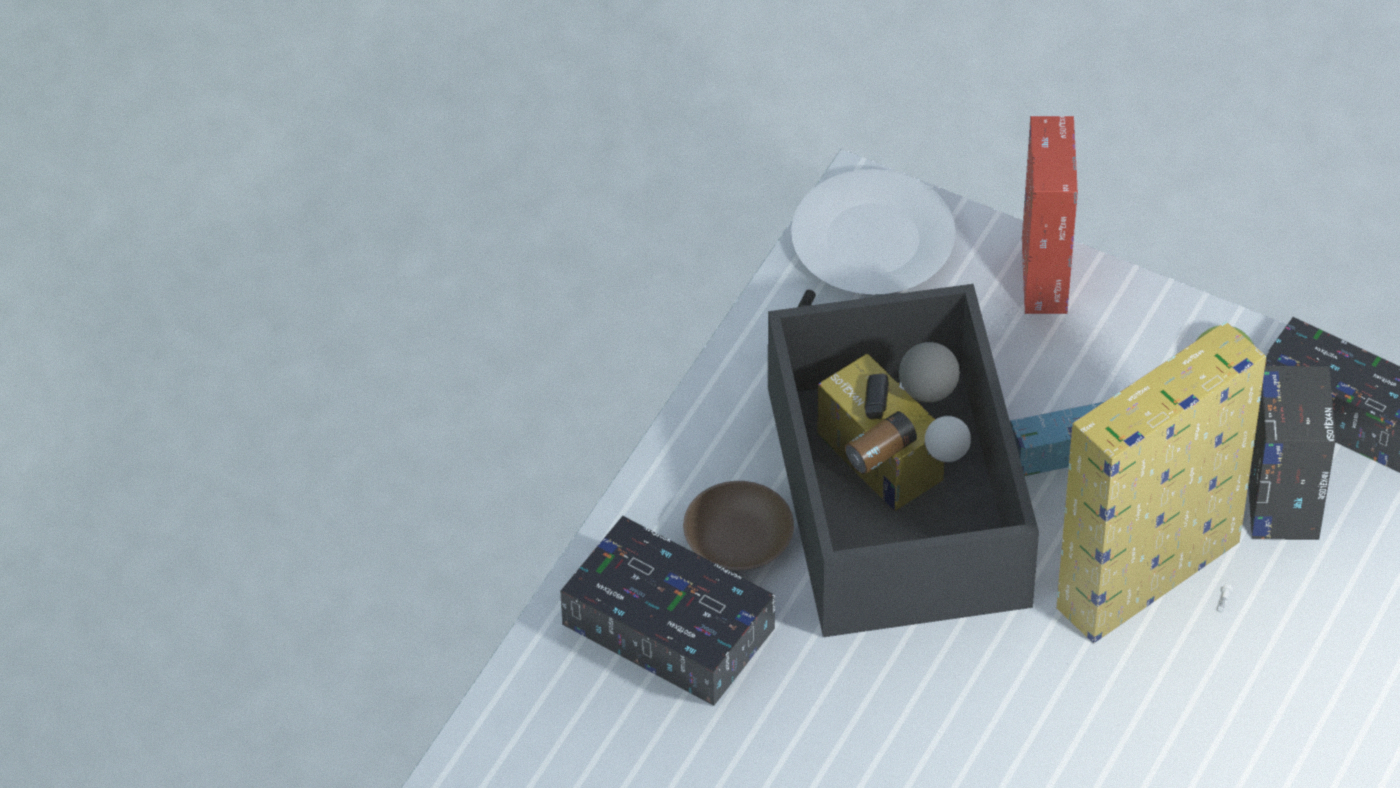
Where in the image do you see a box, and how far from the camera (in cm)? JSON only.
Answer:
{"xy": [1158, 481], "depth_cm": 401.8}

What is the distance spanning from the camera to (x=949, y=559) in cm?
409.4

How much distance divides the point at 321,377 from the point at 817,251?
929mm

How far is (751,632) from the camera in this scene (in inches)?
161.87

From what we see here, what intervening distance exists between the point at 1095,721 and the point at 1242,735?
0.442 ft

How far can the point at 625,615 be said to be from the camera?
4108mm

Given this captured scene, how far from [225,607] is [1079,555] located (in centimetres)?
125.2

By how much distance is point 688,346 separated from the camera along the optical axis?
5193 millimetres

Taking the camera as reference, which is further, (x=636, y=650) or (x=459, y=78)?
(x=459, y=78)

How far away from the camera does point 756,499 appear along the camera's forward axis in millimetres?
4244

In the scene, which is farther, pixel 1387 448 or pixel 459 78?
pixel 459 78

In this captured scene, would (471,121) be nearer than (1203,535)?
No

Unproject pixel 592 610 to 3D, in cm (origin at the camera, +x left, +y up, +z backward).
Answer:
(9.9, -20.0, -411.8)

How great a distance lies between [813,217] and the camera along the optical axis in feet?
14.64

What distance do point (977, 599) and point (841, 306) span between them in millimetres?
317

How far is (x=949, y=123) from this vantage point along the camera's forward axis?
17.726ft

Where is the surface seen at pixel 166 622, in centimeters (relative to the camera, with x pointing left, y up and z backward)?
(59.3, -25.4, -495.7)

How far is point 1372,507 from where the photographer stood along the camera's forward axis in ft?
13.93
